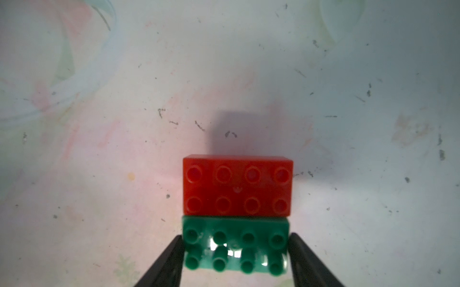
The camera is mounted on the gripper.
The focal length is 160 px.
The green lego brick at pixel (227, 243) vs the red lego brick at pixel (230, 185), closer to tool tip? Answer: Nearer: the green lego brick
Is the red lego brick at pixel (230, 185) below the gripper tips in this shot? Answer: No
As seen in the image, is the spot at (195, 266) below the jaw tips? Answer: Yes
